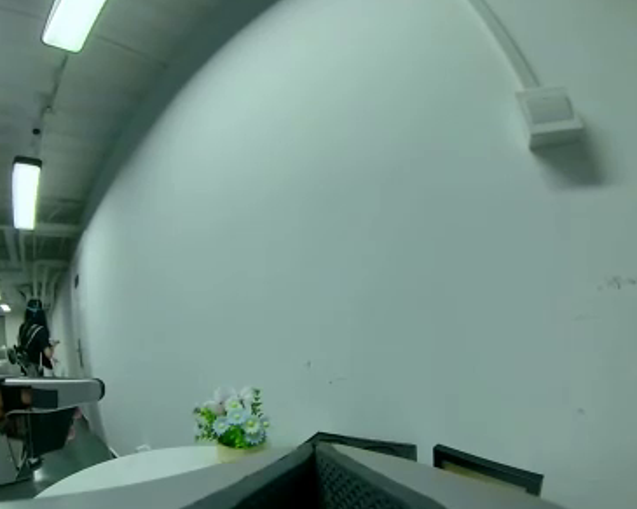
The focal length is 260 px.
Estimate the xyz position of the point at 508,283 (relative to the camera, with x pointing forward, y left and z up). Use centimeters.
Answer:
(35.2, -29.0, -3.2)

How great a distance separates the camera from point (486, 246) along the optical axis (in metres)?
0.38

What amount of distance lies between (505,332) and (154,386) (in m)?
1.34

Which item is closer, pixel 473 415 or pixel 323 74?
pixel 473 415

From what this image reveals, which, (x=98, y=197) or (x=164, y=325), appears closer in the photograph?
(x=164, y=325)

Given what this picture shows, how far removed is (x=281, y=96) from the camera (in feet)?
2.29

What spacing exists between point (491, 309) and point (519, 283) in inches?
2.31

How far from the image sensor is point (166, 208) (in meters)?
1.03

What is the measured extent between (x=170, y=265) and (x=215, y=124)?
54.2 centimetres

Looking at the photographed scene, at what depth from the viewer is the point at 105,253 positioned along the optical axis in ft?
5.26

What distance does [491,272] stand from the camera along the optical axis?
37.0cm

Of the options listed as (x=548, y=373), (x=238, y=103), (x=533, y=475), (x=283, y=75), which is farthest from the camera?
(x=238, y=103)

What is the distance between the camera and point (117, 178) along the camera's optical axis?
5.214 ft

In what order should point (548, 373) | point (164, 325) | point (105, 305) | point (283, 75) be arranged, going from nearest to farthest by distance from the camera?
point (548, 373), point (283, 75), point (164, 325), point (105, 305)

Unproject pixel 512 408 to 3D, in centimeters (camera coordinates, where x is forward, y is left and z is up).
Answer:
(30.6, -30.7, -22.4)

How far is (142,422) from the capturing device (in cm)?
110.9

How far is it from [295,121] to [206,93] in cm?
57.7

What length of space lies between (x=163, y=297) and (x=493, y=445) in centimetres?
114.9

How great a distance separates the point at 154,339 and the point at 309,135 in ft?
3.35

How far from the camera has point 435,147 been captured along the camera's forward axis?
1.477 ft

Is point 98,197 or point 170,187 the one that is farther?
point 98,197

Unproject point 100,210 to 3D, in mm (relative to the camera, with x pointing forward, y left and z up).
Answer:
(1829, 1749, 446)

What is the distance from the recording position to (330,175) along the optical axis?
0.57 metres
